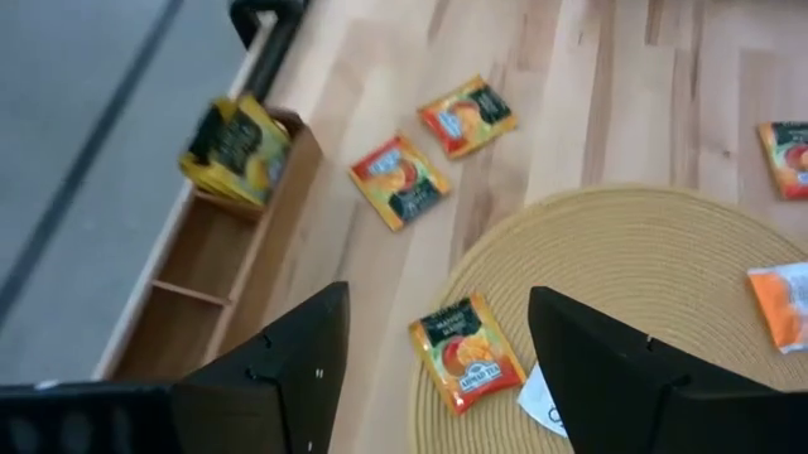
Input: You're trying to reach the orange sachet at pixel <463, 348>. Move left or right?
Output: Right.
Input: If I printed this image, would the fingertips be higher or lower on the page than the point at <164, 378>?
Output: Higher.
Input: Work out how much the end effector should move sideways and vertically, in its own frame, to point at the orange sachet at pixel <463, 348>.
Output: 3.2cm right, then 13.6cm down.
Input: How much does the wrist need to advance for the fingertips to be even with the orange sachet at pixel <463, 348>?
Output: 16.7cm.
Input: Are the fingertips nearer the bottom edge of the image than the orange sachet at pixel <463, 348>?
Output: No.
